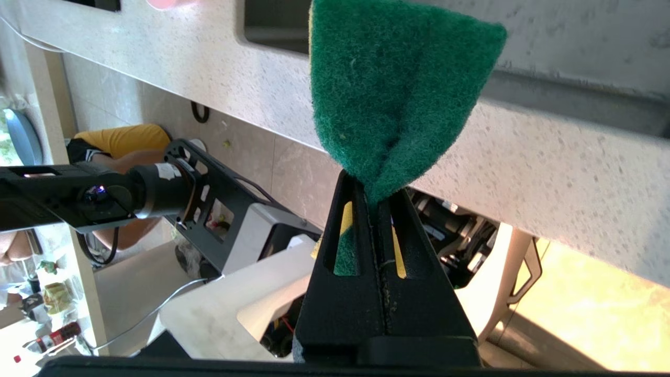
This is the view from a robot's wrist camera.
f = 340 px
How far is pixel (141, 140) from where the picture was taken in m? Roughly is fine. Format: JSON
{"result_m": 2.0}
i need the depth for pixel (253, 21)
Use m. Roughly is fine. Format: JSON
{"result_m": 0.4}
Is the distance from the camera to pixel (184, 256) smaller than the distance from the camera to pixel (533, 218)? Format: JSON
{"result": false}
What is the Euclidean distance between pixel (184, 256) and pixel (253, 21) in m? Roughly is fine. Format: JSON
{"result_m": 1.8}
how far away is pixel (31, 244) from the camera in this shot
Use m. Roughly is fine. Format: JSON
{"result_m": 1.5}
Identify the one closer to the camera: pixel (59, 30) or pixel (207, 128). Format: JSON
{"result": "pixel (59, 30)"}
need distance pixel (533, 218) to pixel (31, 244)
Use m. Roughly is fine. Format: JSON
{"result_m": 1.9}
